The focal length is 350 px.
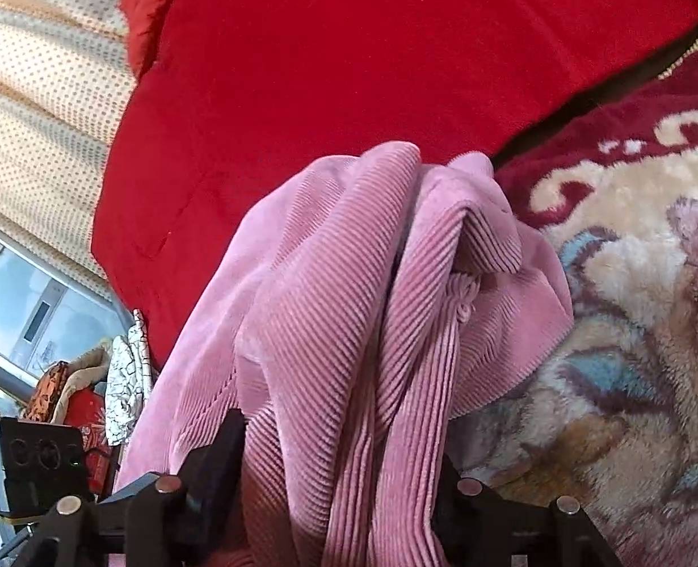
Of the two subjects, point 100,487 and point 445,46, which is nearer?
point 445,46

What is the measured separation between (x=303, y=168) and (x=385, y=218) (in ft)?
1.055

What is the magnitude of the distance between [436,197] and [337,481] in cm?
7.9

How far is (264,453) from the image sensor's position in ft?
0.261

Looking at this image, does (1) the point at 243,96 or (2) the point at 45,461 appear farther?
(1) the point at 243,96

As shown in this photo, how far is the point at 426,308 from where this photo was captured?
8.4 cm

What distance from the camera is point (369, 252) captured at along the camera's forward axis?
3.40 inches

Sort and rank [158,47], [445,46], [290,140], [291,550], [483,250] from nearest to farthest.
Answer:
[291,550] → [483,250] → [445,46] → [290,140] → [158,47]

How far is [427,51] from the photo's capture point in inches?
10.18

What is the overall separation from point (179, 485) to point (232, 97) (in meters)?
0.463

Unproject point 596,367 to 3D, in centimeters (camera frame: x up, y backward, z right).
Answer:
(-3.0, -11.2, 10.2)

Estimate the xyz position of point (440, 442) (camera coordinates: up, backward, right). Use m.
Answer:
(-0.038, -0.076, 0.023)

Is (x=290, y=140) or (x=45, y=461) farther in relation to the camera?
(x=290, y=140)

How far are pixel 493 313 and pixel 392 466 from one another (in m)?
0.068

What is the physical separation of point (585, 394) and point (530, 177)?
0.514 feet

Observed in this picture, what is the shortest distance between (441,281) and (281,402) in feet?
0.162

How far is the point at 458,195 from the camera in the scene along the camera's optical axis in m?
0.091

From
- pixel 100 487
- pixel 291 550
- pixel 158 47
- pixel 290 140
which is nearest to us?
pixel 291 550

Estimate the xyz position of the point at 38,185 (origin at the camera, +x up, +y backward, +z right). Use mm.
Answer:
(405, -842, -1088)

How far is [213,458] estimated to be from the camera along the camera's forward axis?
0.077 metres

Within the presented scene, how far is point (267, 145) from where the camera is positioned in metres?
0.402

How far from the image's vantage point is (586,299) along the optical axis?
0.132 m

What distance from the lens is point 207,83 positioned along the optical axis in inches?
16.18
